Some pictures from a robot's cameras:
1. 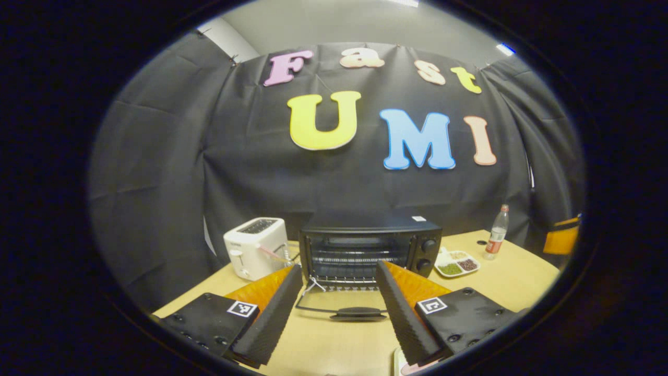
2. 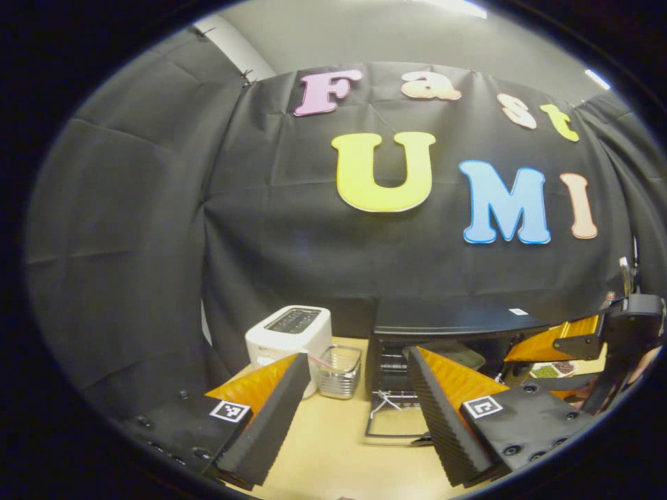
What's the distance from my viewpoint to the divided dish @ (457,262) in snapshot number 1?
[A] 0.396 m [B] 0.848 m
A
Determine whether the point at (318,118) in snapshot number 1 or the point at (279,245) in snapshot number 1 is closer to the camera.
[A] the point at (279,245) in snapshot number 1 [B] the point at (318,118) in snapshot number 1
A
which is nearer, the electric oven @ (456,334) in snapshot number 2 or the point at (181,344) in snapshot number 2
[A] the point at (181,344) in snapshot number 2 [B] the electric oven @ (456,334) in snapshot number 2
B
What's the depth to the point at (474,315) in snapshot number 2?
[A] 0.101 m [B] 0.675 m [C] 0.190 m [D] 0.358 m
D
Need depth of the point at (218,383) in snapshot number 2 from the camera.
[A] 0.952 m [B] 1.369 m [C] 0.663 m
C
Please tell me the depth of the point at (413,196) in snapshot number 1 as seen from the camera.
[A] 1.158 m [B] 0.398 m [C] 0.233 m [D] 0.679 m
D
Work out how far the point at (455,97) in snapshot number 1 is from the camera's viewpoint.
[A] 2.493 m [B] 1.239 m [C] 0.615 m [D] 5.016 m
C
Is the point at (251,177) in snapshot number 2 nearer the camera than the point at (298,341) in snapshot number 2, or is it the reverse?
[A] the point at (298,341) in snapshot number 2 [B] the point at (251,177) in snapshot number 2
A
